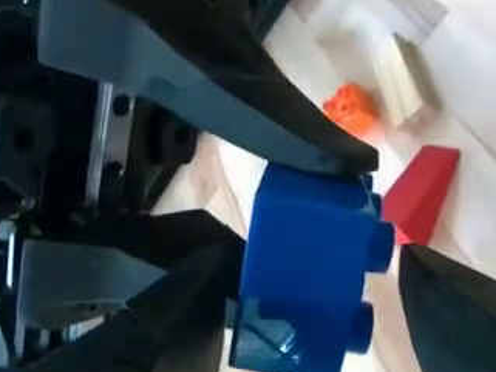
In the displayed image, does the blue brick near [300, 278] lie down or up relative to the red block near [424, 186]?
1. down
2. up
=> 1
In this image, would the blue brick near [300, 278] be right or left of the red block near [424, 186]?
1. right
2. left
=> 2
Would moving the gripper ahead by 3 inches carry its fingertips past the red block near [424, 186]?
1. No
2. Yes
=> 1
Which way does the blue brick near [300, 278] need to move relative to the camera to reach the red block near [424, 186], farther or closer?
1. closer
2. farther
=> 2
